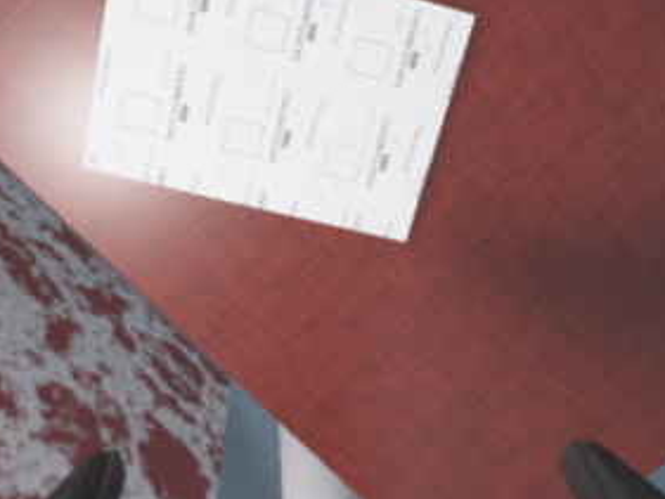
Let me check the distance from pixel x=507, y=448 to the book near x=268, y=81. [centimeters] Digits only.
32.6
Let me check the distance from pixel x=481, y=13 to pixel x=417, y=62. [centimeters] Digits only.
5.5
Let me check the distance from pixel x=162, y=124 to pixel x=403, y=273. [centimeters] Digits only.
18.6
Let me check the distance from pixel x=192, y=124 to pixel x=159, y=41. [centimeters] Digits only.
4.9
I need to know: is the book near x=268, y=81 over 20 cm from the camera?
Yep
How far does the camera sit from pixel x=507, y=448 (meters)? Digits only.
0.427
